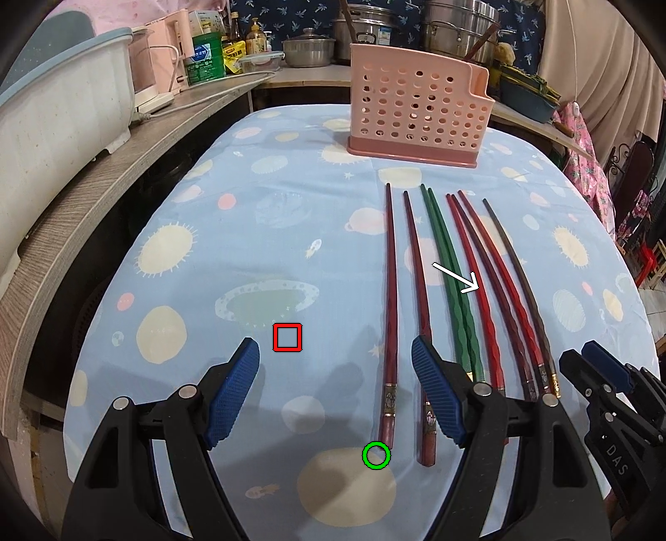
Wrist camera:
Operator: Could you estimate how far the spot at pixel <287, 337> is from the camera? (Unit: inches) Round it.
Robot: 6 inches
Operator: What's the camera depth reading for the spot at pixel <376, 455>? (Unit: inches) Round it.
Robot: 5 inches
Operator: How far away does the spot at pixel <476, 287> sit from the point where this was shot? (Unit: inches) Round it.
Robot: 7 inches
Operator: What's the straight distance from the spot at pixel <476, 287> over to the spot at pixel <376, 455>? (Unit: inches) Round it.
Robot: 6 inches
